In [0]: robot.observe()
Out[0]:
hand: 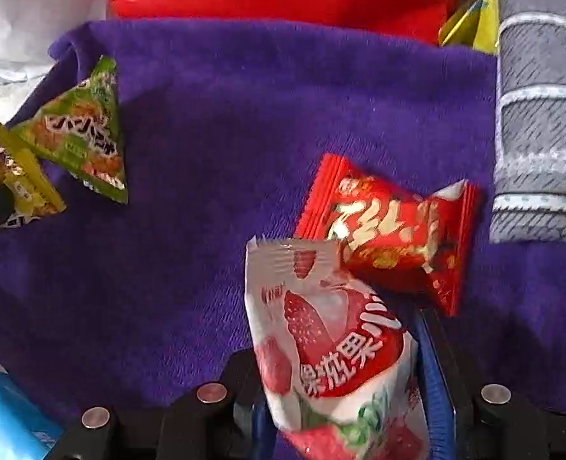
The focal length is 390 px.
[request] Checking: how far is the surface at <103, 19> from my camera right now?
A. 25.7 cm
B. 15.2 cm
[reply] A
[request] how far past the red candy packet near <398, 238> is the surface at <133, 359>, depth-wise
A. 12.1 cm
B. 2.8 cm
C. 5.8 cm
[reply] B
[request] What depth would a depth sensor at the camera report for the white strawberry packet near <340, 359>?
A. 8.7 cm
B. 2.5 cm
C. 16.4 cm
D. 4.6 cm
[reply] A
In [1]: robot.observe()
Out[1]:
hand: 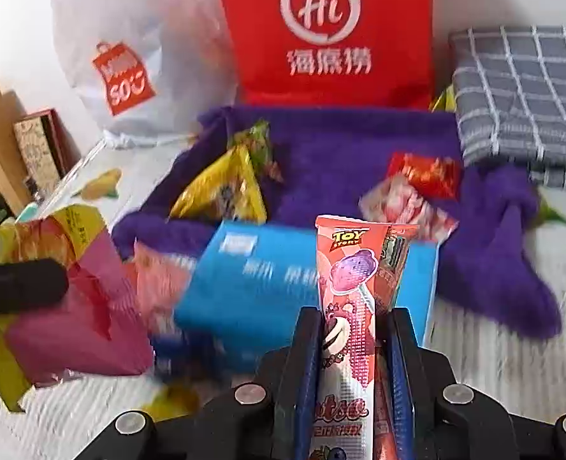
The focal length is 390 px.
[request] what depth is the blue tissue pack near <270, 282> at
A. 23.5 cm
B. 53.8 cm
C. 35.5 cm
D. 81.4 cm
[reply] A
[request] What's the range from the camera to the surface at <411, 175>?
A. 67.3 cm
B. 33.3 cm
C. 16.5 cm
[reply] B
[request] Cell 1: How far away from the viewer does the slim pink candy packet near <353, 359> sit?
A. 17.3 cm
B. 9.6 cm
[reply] B
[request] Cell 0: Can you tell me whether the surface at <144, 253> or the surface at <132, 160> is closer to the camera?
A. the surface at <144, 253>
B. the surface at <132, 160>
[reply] A
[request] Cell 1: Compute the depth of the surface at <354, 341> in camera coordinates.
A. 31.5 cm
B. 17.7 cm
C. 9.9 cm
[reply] C
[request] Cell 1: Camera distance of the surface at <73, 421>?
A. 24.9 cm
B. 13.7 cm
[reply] A
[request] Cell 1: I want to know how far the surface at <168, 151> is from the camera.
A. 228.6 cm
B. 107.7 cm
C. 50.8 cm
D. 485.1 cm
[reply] C
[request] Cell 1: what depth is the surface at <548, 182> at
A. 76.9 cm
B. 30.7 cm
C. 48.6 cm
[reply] B
